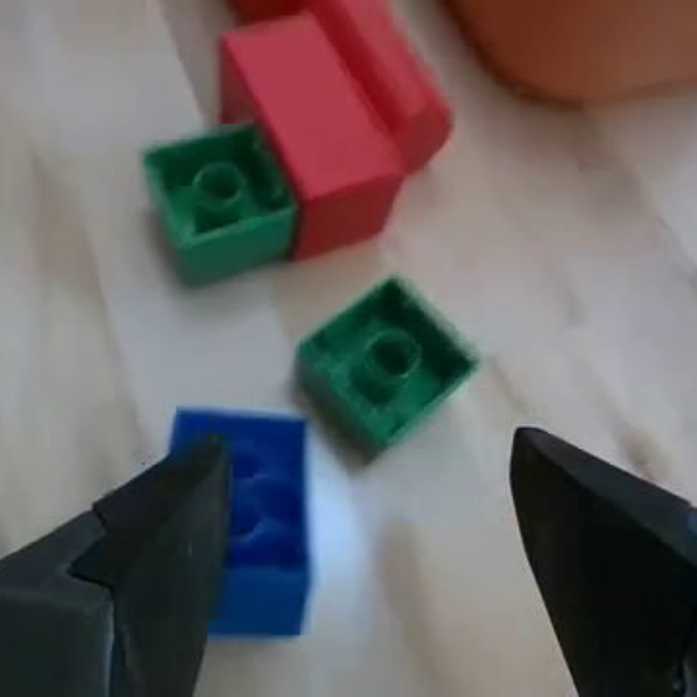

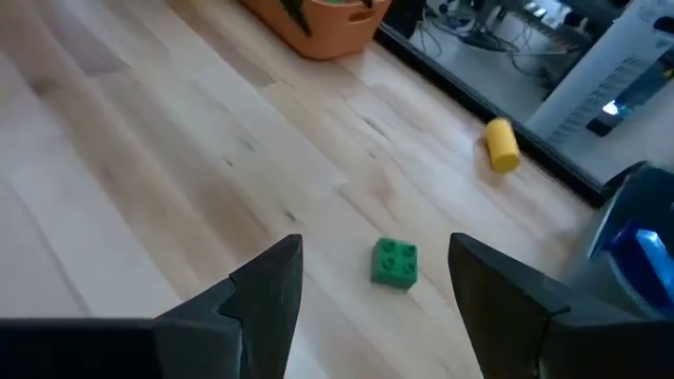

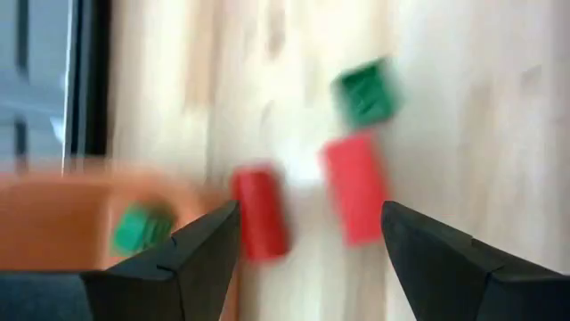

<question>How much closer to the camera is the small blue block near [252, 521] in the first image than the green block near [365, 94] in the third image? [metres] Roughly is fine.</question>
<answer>0.05 m</answer>
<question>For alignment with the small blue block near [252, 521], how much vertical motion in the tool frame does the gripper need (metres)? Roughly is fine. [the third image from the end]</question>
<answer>Down: 0.02 m</answer>
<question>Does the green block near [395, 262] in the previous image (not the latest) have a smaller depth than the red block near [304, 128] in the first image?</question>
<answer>No</answer>
